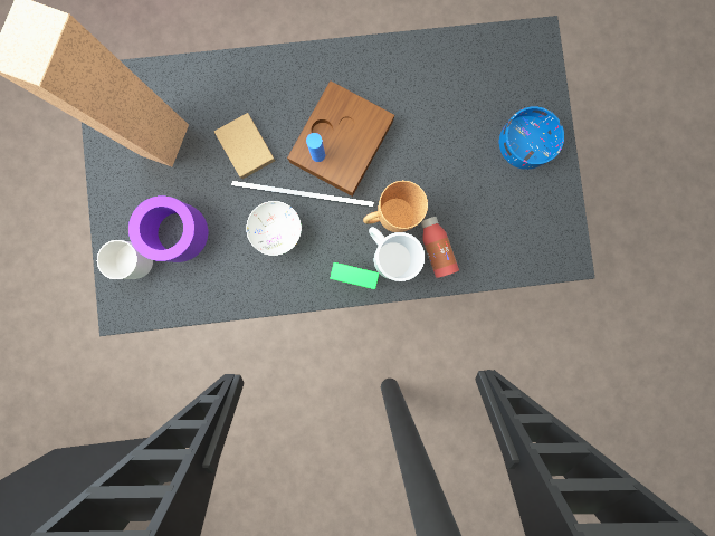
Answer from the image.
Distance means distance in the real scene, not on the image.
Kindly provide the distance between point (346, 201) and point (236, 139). 9.4 inches.
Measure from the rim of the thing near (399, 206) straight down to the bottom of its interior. 3.1 inches.
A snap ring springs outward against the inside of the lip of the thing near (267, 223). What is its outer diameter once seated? 3.8 inches.
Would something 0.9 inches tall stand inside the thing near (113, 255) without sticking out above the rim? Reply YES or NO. YES.
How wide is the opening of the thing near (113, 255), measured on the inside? 2.6 inches.
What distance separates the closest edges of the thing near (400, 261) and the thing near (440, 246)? 0.9 inches.
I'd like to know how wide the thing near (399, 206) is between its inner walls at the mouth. 3.0 inches.
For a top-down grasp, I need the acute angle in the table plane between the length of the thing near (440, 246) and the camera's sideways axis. 71°.
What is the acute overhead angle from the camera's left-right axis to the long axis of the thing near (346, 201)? 8°.
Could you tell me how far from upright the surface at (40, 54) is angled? 90°.
